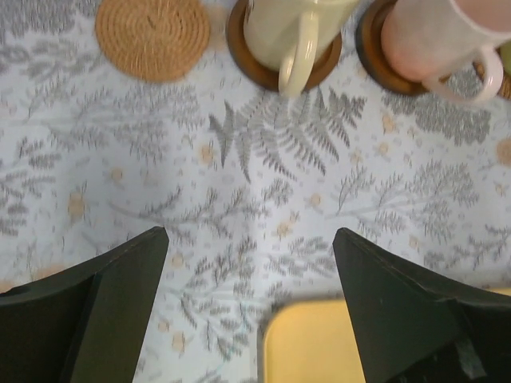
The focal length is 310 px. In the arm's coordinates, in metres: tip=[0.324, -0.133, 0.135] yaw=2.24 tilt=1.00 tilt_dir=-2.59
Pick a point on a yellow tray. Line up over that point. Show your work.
Yellow tray: at (309, 347)
Where the gripper would land: (225, 233)
Offset right in the image ≈ 0.075 m
Offset up in the image ≈ -0.100 m
Image right, in the arm's axes = (cos(yaw), sin(yaw)) = (cos(2.24), sin(2.24)) = (-0.620, 0.784)
Image up, in the arm's axes = (-sin(yaw), cos(yaw)) = (-0.784, -0.620)
Move = offset right × image right + offset up × image up = 0.075 × (-0.620, 0.784) + (-0.100) × (-0.784, -0.620) = (0.032, 0.121) m
Target = tip + move = (0.324, -0.133) + (0.032, 0.121) = (0.356, -0.012) m
Length of the move = √(0.032² + 0.121²) = 0.125 m
Lined up to begin with (within 0.02 m)? 0.125 ≥ 0.02, so no
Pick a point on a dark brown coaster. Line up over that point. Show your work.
Dark brown coaster: at (263, 76)
Where the gripper would land: (225, 233)
Offset right in the image ≈ 0.032 m
Offset up in the image ≈ 0.142 m
Image right, in the arm's axes = (cos(yaw), sin(yaw)) = (cos(2.24), sin(2.24)) = (-0.620, 0.784)
Image up, in the arm's axes = (-sin(yaw), cos(yaw)) = (-0.784, -0.620)
Move = offset right × image right + offset up × image up = 0.032 × (-0.620, 0.784) + 0.142 × (-0.784, -0.620) = (-0.131, -0.063) m
Target = tip + move = (0.324, -0.133) + (-0.131, -0.063) = (0.193, -0.196) m
Length of the move = √((-0.131)² + (-0.063)²) = 0.145 m
Lined up to begin with (within 0.02 m)? 0.145 ≥ 0.02, so no
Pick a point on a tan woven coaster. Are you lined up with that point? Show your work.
Tan woven coaster: at (155, 40)
Where the gripper would land: (225, 233)
Offset right in the image ≈ -0.065 m
Offset up in the image ≈ 0.170 m
Image right, in the arm's axes = (cos(yaw), sin(yaw)) = (cos(2.24), sin(2.24)) = (-0.620, 0.784)
Image up, in the arm's axes = (-sin(yaw), cos(yaw)) = (-0.784, -0.620)
Move = offset right × image right + offset up × image up = -0.065 × (-0.620, 0.784) + 0.170 × (-0.784, -0.620) = (-0.093, -0.156) m
Target = tip + move = (0.324, -0.133) + (-0.093, -0.156) = (0.231, -0.289) m
Length of the move = √((-0.093)² + (-0.156)²) = 0.182 m
Lined up (within 0.02 m)? 0.182 ≥ 0.02, so no
